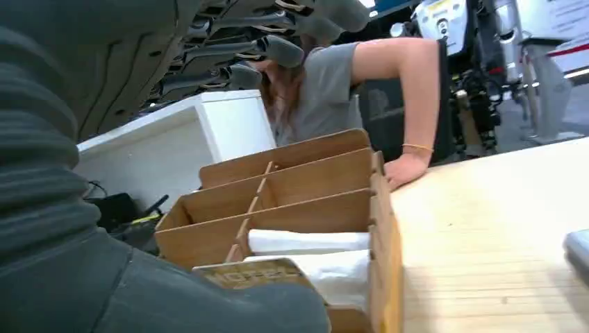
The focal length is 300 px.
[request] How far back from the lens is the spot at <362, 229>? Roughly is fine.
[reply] ~0.21m
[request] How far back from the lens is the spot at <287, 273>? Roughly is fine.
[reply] ~0.13m
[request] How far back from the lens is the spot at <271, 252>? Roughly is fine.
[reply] ~0.21m
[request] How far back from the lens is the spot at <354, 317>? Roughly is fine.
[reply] ~0.14m
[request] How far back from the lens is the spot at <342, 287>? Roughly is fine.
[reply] ~0.17m
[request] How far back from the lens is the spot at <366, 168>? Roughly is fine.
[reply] ~0.24m
